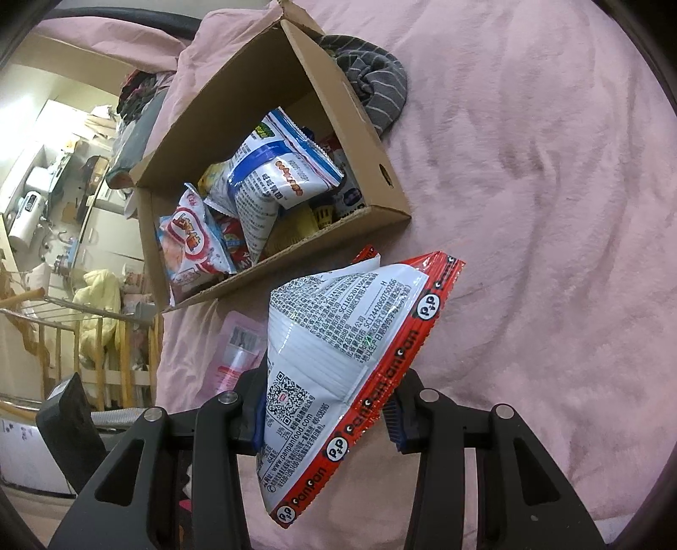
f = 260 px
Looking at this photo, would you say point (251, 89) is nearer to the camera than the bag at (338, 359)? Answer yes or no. no
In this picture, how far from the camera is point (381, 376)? around 2.6 inches
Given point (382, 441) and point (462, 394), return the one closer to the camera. point (462, 394)
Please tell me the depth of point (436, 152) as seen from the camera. around 7.4 inches
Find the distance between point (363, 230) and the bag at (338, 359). around 4.9 inches
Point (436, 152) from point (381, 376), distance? around 7.7 inches
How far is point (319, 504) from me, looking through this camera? around 6.9 inches
